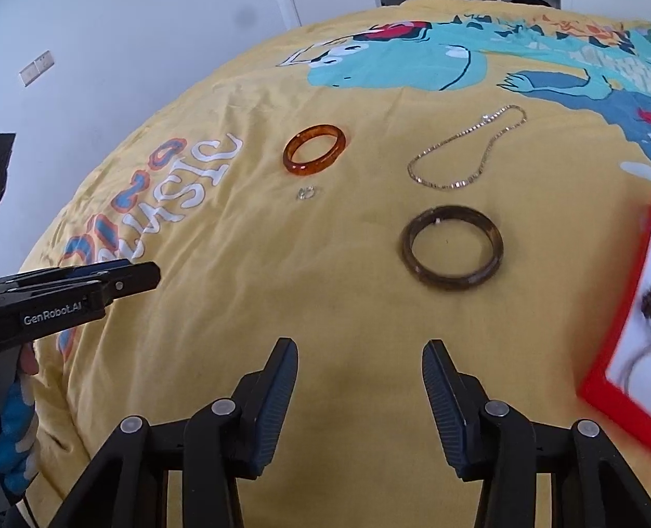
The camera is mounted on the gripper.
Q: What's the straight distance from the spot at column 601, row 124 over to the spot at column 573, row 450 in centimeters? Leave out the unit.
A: 37.4
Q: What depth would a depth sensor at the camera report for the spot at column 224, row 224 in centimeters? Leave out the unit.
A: 31.2
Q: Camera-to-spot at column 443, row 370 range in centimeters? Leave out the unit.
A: 9.1
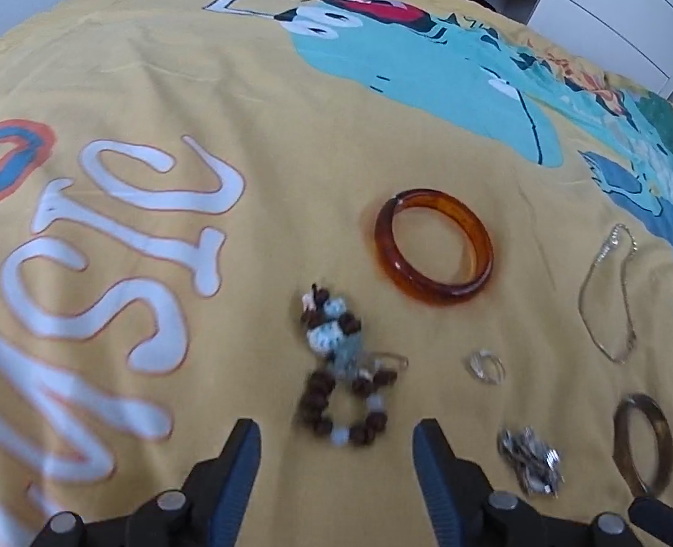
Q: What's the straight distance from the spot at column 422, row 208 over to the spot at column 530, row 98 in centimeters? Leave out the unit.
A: 35.4
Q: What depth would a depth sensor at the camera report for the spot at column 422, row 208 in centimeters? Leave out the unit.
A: 23.6
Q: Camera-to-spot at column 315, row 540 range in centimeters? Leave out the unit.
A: 11.5
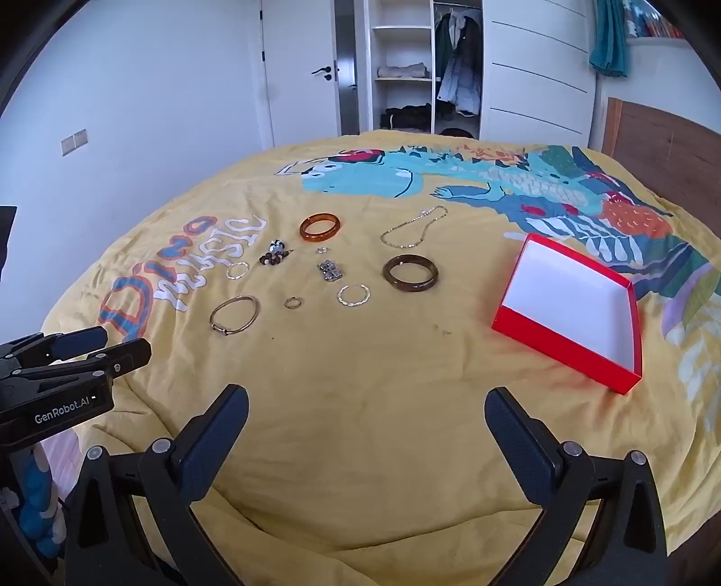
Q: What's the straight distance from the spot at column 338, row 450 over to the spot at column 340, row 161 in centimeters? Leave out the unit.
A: 85.5
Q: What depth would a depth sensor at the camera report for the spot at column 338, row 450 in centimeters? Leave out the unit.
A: 20.9
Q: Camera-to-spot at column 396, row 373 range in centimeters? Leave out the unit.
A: 26.4
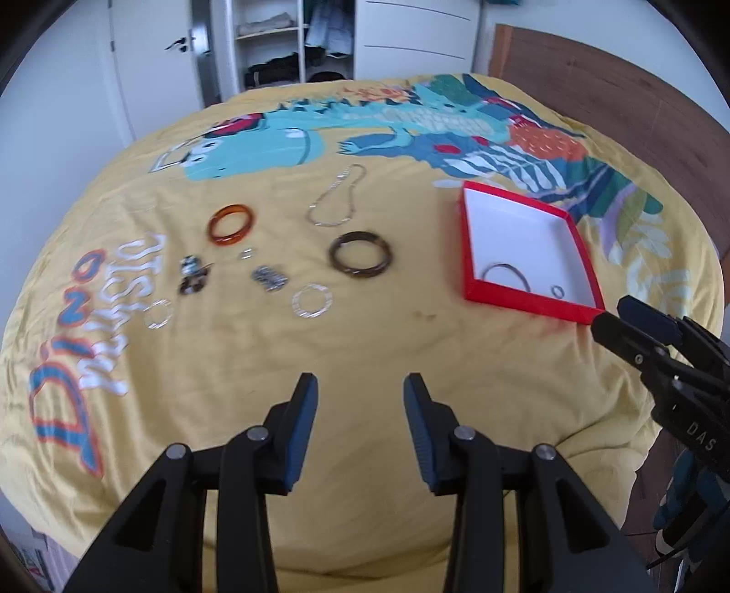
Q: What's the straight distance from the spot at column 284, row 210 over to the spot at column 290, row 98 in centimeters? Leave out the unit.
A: 71.3
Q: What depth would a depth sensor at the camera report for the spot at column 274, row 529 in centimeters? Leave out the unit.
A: 16.4
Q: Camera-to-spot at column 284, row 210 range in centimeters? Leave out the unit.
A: 38.8
